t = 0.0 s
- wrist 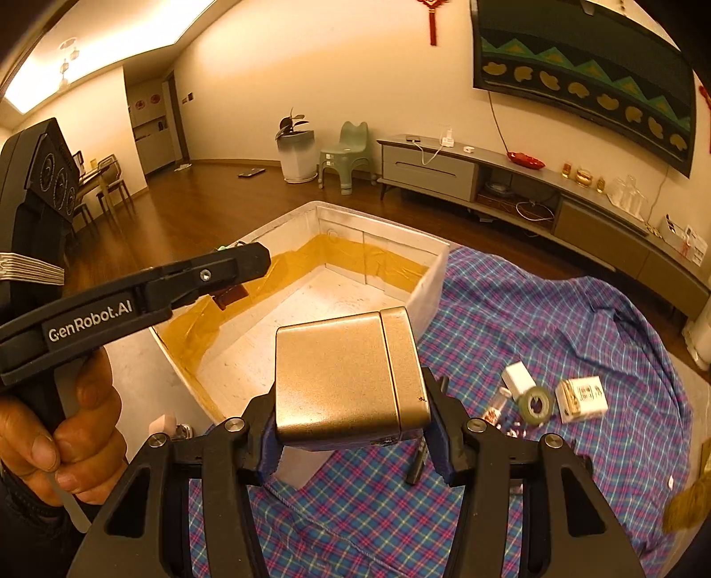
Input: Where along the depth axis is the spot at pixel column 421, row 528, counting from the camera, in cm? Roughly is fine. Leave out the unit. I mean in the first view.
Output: 19
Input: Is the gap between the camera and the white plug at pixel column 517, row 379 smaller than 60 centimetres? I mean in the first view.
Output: Yes.
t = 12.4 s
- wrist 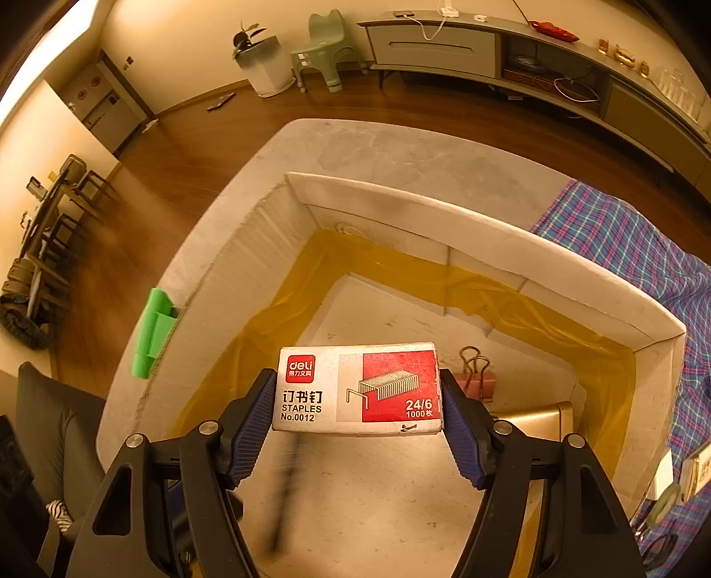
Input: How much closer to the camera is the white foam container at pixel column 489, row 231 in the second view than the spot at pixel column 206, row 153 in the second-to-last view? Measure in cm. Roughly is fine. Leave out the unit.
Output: 337
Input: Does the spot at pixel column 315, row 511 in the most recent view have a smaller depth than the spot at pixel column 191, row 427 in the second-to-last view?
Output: Yes.
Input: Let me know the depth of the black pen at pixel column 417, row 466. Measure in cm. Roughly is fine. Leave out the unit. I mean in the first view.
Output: 23
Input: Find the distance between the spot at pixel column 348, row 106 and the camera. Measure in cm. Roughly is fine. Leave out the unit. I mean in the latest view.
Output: 117
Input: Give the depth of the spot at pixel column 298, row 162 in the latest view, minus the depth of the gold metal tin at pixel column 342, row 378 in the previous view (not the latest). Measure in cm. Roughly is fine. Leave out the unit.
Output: 24
